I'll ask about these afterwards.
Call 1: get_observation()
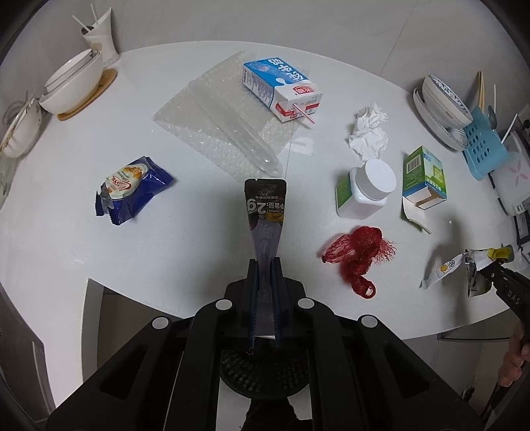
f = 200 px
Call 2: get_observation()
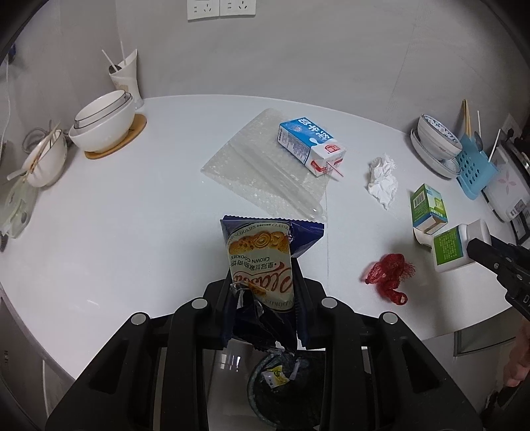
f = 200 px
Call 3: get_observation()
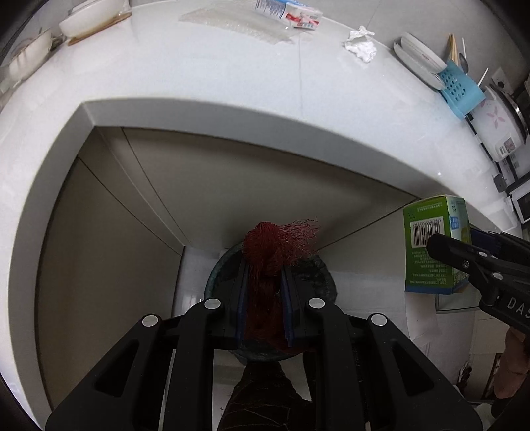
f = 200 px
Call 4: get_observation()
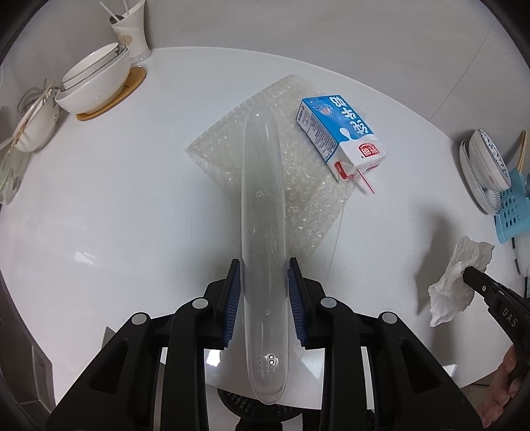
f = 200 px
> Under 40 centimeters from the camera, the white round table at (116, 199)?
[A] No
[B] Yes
[B]
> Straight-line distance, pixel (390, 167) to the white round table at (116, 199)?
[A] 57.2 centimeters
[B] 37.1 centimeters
[B]
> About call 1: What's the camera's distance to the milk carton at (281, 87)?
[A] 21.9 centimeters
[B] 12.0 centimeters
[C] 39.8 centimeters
[A]
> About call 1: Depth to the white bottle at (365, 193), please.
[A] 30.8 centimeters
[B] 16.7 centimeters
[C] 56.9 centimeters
[B]
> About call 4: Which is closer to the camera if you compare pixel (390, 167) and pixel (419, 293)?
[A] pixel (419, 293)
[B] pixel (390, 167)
[A]
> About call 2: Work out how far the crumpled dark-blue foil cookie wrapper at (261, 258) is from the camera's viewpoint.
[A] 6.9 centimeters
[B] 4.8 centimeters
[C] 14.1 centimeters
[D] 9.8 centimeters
[D]
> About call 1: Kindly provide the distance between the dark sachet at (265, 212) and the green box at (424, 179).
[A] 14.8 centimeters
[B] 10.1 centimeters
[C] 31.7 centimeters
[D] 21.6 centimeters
[D]
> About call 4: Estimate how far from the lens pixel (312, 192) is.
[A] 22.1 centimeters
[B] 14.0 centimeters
[A]
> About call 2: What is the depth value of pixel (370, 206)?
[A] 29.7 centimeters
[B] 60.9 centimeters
[A]
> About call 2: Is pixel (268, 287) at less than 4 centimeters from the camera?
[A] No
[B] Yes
[A]
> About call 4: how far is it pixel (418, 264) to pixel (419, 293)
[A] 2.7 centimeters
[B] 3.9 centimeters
[B]
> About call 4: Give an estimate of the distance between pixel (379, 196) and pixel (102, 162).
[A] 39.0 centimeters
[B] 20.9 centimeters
[A]
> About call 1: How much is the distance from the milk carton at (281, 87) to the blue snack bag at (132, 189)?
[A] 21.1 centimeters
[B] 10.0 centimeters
[A]
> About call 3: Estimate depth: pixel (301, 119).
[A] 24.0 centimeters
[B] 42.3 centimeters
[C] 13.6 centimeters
[C]
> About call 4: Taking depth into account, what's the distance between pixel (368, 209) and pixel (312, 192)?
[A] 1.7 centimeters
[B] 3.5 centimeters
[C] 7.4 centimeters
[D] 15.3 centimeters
[C]
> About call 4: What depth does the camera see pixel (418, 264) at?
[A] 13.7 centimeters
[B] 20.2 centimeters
[B]
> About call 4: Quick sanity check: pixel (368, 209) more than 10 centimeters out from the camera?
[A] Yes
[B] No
[A]
